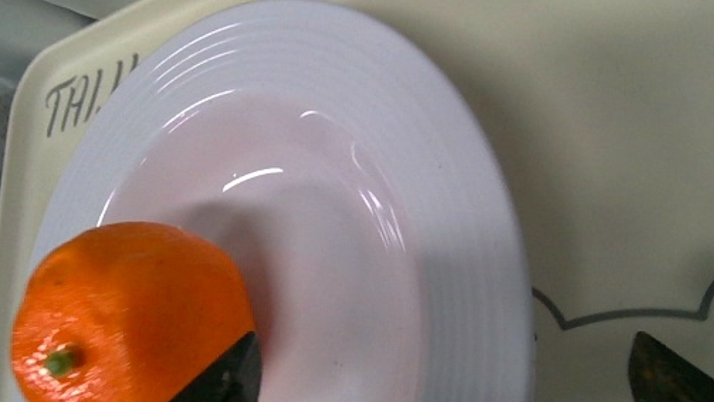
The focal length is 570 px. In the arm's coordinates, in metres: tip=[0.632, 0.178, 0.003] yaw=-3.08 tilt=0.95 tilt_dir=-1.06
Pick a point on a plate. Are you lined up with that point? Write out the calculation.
Plate: pixel (402, 300)
Spot straight below the gripper: (520, 361)
Error right in the image ≈ -0.049 m
Error up in the image ≈ 0.022 m
Image right, in the arm's axes = (cos(yaw), sin(yaw)) = (cos(-3.08), sin(-3.08)) = (-0.998, -0.062)
Image up, in the arm's axes = (-sin(yaw), cos(yaw)) = (0.062, -0.998)
Move = error right · image right + error up · image up = -0.049 · (-0.998, -0.062) + 0.022 · (0.062, -0.998) = (0.050, -0.019) m
Target = tip + move = (0.632, 0.178) + (0.050, -0.019) = (0.682, 0.159) m
Distance to move = √(0.050² + (-0.019)²) = 0.053 m
Lined up (within 0.02 m)? 0.053 ≥ 0.02, so no
